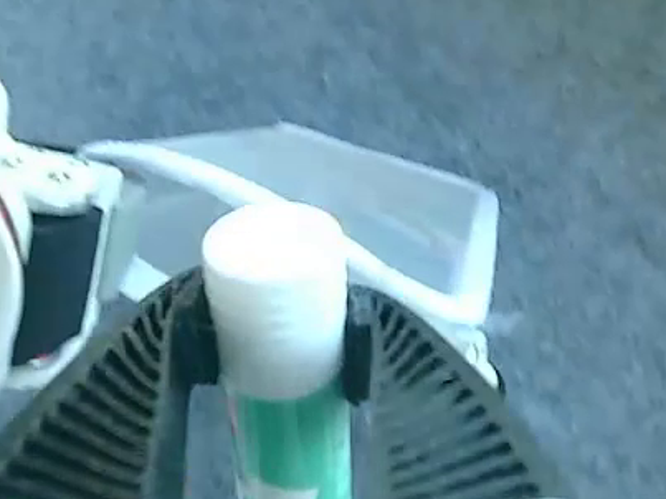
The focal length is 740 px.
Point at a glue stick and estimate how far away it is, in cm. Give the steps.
Location: (273, 258)
Endpoints: (221, 377), (338, 374)
Apparent span = sqrt((338 - 221)^2 + (377 - 374)^2) = 117 px
Actual span: about 1.8 cm
Distance = focal length * actual span / apparent span = 740 * 1.8 / 117 = 11.4 cm
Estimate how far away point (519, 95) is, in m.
0.409
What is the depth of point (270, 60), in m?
0.449
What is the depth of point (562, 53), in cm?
41.8
